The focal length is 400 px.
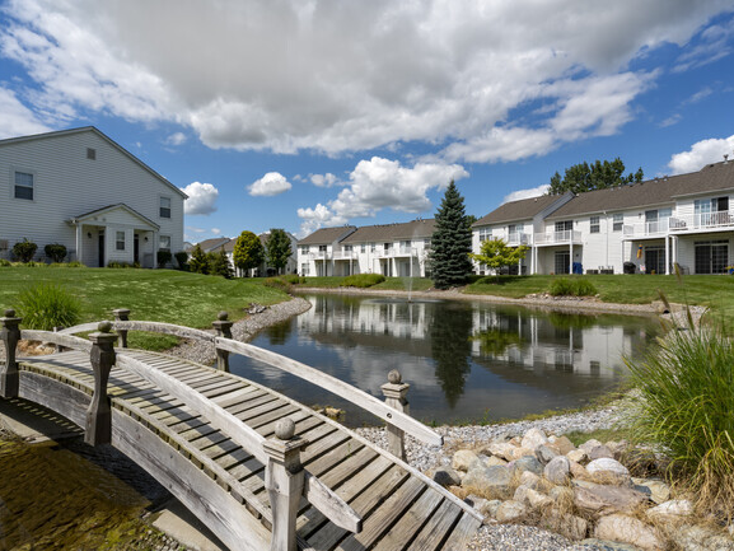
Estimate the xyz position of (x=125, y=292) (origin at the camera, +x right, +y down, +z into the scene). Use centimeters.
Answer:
(-1069, 74, 1702)

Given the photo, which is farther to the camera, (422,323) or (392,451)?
(422,323)

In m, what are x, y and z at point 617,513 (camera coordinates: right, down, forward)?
(2.30, 2.20, 3.76)

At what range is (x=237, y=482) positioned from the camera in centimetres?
375

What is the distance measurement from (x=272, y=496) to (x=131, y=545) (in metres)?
2.48

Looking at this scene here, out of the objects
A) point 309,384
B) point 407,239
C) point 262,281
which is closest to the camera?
point 309,384

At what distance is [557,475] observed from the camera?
4.45 meters

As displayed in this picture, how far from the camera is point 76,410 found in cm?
529

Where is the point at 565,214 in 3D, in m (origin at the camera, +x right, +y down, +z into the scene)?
(20.14, -6.21, 41.32)

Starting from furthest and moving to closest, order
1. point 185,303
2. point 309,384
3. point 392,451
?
point 185,303 → point 309,384 → point 392,451

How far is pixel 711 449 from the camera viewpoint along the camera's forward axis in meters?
3.50

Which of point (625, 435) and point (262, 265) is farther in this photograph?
point (262, 265)

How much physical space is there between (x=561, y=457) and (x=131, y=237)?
1147 inches

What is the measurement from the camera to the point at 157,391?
5458 millimetres

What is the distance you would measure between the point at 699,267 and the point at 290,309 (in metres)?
32.4

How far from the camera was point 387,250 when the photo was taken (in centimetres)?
5841

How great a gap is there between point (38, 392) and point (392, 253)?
2051 inches

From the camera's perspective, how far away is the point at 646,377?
4304mm

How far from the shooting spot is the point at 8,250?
21.9 metres

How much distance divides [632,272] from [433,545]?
38.7 m

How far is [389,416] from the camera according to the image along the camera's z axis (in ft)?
15.2

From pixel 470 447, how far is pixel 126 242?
27614mm
